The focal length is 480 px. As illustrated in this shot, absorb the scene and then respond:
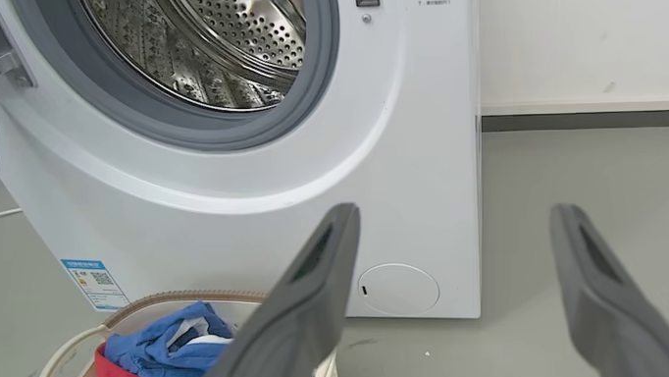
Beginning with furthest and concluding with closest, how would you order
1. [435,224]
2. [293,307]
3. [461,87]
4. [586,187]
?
[586,187]
[435,224]
[461,87]
[293,307]

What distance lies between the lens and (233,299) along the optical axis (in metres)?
0.65

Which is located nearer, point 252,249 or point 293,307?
point 293,307

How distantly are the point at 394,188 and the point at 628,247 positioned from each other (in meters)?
0.48

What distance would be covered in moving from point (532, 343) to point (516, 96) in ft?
2.01

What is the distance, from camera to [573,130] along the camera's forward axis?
3.524 ft

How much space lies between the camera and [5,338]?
91.3 cm

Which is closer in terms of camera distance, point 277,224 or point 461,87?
point 461,87

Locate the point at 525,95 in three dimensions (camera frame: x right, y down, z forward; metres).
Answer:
(0.432, -0.216, 1.054)

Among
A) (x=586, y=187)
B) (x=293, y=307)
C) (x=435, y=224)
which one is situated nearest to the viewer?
(x=293, y=307)

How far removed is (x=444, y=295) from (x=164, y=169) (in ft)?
1.29

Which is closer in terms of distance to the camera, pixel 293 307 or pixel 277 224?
pixel 293 307

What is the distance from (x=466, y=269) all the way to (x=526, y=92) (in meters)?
0.60

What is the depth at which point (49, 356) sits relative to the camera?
2.795 ft

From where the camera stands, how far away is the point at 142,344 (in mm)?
581

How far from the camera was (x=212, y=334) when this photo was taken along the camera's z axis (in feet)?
2.11

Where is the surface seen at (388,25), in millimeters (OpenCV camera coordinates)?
(52, -158, 467)

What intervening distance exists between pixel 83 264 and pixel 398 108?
21.52 inches

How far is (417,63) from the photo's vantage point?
1.528 ft

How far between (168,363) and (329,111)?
32.2cm

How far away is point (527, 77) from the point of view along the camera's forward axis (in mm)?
1025

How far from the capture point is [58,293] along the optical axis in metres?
0.98

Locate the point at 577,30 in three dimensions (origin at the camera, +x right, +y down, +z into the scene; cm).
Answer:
(50.3, -33.6, 93.9)
